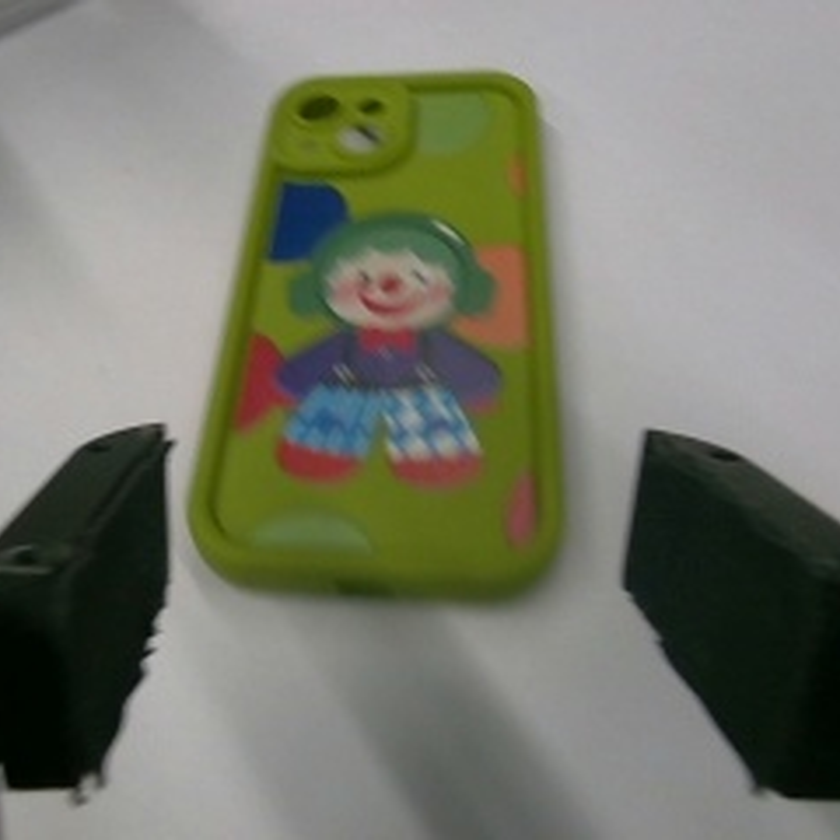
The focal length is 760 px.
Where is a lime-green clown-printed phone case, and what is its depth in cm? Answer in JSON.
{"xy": [379, 484], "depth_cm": 15.4}
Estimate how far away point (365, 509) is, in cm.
15.2
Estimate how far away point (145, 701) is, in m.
0.150
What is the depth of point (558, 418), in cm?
15.7
